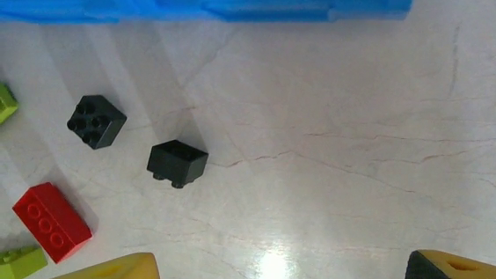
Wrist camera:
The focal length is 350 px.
**Looking at this picture, how long is the red lego at pixel (44, 209)?**
My estimate is 67 mm.

**Estimate the camera's range to the red lego at pixel (44, 209).**
About 295 mm from the camera.

